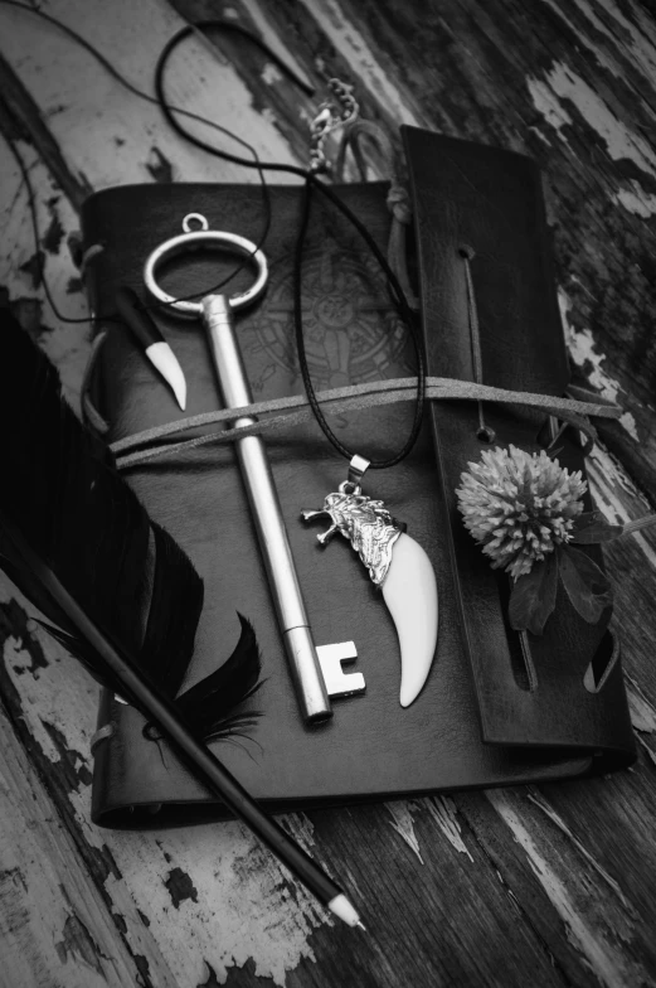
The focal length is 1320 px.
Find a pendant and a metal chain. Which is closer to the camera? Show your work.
Pendant: pixel (388, 572), depth ≈ 33.7 cm
Metal chain: pixel (331, 121), depth ≈ 44.3 cm
Compare the depths: 33.7 < 44.3
Closer to the camera: pendant
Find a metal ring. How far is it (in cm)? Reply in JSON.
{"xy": [195, 245], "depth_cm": 38.3}
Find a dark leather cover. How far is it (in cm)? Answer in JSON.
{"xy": [305, 468], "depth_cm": 35.7}
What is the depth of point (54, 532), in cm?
32.5
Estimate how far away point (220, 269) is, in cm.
38.5
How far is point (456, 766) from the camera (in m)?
0.327
